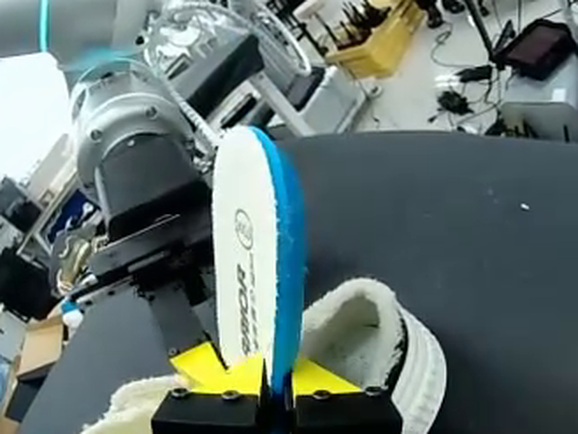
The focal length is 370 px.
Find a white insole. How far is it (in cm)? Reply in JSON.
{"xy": [245, 252], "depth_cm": 11.2}
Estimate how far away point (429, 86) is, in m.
1.66
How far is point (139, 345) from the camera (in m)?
0.36
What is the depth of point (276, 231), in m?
0.10
